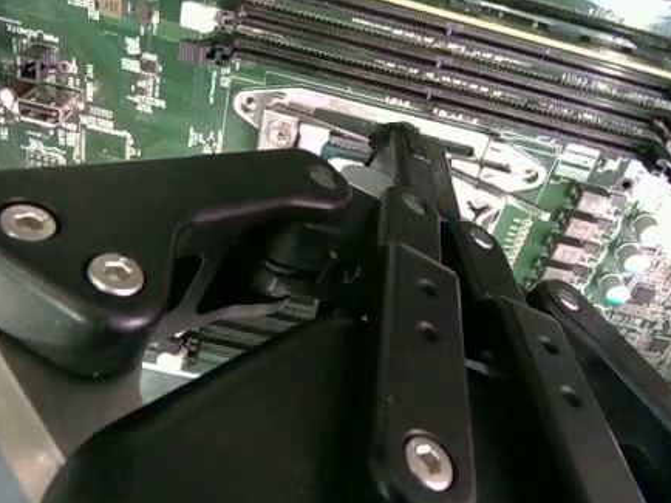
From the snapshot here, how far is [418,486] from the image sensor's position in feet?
0.207

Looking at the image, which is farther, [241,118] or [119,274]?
[241,118]

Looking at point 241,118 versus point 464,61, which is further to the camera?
point 241,118

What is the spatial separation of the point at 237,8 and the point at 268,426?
13.5cm

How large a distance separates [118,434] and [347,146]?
0.472 ft

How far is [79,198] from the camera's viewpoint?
0.083 meters

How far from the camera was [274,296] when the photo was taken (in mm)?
113

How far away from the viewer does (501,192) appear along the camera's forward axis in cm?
19.9

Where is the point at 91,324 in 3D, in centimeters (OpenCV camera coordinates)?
(-2.7, 0.8, 7.0)

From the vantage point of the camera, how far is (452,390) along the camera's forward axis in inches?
3.03

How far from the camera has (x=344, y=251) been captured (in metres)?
0.114

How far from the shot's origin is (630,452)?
4.00 inches

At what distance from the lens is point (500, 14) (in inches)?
6.61

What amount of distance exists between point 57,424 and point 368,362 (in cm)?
3.6

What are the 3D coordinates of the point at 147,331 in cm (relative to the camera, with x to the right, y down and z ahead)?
(-2.2, 0.9, 7.4)

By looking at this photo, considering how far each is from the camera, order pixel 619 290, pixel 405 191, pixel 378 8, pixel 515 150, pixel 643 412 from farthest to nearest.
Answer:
pixel 619 290 > pixel 515 150 > pixel 378 8 > pixel 405 191 > pixel 643 412

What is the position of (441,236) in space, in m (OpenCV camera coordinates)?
(0.022, -0.003, 0.128)

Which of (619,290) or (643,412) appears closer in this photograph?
(643,412)

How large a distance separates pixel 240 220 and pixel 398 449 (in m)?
0.047

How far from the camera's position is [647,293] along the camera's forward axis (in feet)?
0.726

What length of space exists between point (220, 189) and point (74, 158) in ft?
0.452

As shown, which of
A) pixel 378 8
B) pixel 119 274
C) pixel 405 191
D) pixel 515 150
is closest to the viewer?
pixel 119 274

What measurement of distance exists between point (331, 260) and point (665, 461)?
6.4cm
